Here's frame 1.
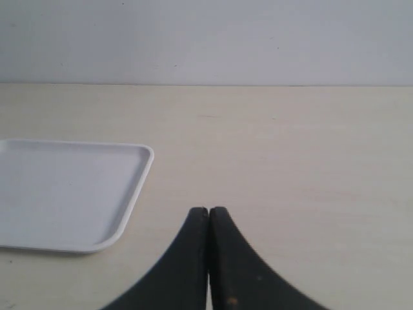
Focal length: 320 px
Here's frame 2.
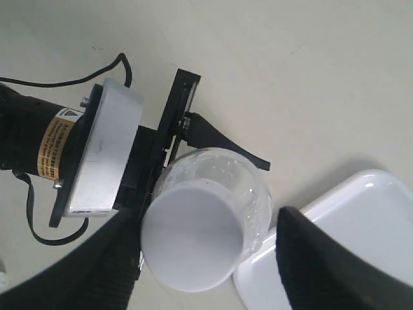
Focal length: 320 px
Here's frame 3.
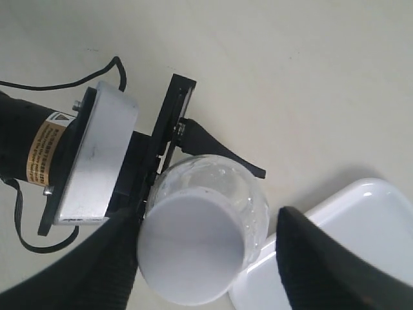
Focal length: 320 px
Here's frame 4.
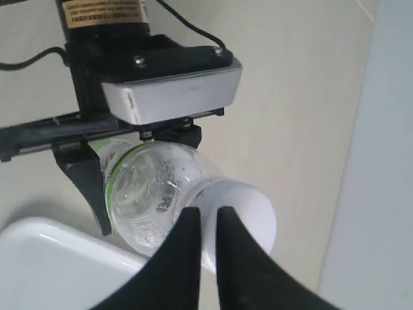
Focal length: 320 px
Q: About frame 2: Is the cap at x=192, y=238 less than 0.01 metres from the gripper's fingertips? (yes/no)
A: no
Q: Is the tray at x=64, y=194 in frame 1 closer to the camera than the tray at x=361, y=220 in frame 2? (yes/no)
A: no
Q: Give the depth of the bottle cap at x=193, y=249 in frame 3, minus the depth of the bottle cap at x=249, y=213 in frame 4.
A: -0.02 metres
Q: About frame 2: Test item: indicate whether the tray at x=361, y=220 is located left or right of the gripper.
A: right
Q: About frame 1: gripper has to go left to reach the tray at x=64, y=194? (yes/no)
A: yes
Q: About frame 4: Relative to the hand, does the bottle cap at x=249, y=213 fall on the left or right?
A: right
